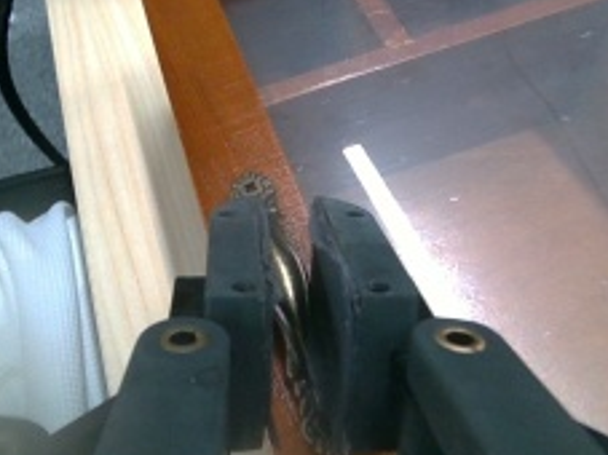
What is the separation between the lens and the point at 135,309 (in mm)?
186

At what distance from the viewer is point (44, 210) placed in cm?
38.2

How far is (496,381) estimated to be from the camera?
0.07 metres

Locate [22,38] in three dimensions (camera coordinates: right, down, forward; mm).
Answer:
(-688, -464, 1341)

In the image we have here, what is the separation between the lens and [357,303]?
7.9cm

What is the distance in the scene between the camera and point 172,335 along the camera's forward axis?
69 mm

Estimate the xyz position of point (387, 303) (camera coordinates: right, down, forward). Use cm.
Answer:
(1.1, 1.0, 7.9)

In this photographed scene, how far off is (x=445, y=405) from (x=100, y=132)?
20.2 centimetres

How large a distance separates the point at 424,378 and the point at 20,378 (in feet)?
0.79

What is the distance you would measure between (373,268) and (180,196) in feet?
0.45

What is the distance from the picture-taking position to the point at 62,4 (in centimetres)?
28.2

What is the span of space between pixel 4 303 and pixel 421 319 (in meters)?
0.26

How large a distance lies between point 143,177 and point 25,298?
110mm

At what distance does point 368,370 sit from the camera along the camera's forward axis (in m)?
0.08

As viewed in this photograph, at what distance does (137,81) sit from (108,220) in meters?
0.07

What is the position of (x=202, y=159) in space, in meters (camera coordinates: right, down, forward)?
(-0.025, -0.017, 0.139)

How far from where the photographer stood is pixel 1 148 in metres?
1.21

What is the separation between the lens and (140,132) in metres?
0.23
